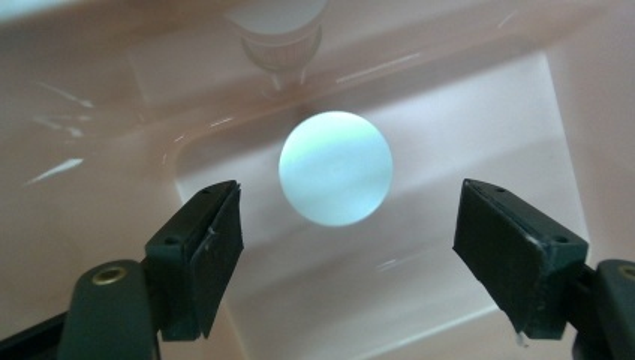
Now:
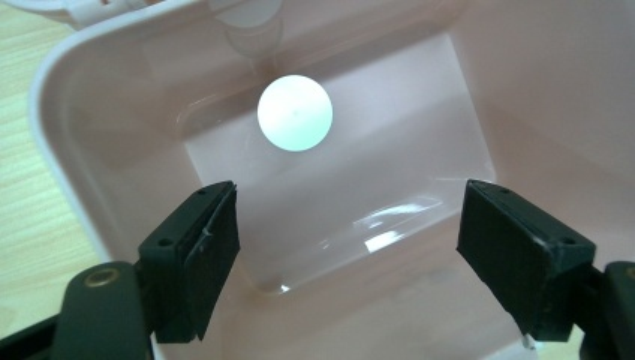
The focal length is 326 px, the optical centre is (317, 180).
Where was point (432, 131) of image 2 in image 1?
[510, 184]
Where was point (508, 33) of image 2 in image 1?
out of view
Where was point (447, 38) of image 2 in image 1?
[542, 60]
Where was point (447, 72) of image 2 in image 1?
[537, 107]
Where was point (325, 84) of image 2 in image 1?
[374, 116]
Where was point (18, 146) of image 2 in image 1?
out of view
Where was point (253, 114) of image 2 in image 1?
[273, 149]
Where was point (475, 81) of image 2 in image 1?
[577, 122]
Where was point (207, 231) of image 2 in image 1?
on the gripper
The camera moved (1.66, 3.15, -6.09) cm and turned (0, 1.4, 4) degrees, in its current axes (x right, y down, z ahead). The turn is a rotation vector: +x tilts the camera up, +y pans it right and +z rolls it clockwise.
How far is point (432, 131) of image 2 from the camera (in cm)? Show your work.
In image 1: (510, 184)
Lens distortion: small
With the camera's turn undone = (510, 184) rotated by (0, -1.4, -4) degrees = (499, 171)
Shift in x = 499 − 432 = 67 px
Pixels from centre = 499 − 317 = 182 px
Depth = (focal length × move right − pixels from centre × move ahead) / shift = (326 × 1.66 − 182 × (-6.09)) / 67 = (541.16 − (-1108.38)) / 67 = 1649.54 / 67 = 24.6 cm
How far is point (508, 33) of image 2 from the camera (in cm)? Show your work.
In image 1: out of view, so can't triangulate
Estimated depth ≈ 19.8 cm
